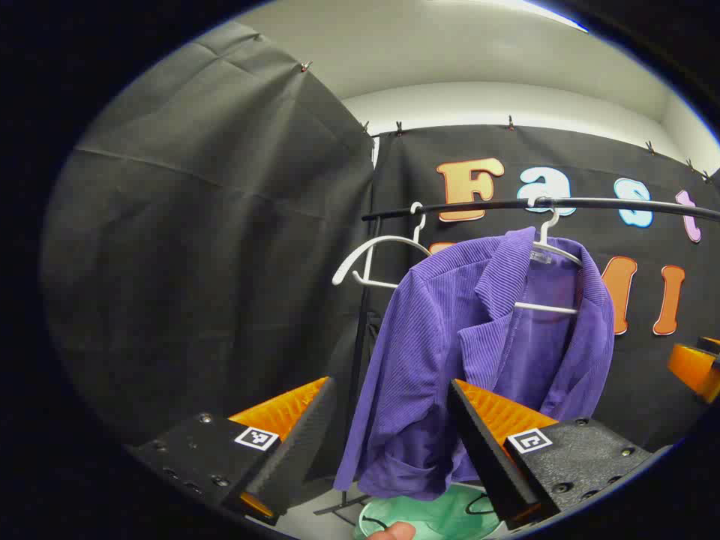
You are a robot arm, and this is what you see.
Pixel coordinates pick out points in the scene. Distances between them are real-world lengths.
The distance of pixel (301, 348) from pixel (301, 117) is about 29.4 inches.
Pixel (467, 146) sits 27.2 inches from the camera.
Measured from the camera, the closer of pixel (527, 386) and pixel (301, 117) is pixel (527, 386).
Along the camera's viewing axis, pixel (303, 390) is 4.7 inches out.
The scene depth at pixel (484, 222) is 26.2 inches.
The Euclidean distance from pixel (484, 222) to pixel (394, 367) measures 24.5 inches.
